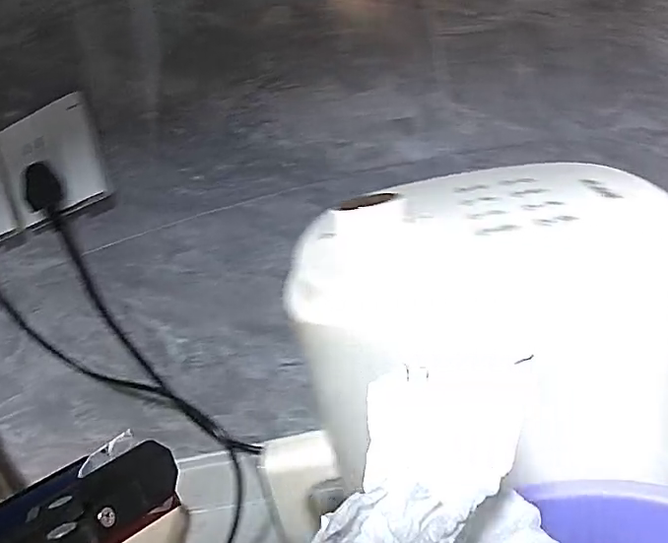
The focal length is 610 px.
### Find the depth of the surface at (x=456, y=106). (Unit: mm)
424 mm from the camera.

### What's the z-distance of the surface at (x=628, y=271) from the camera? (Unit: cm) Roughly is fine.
The surface at (x=628, y=271) sits about 22 cm away.

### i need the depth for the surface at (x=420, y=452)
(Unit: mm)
Estimated at 157 mm.

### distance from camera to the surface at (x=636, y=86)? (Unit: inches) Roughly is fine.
It's about 16 in away.

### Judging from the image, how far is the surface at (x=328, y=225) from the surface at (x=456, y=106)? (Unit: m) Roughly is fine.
~0.15 m

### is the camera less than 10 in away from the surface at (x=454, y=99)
No.

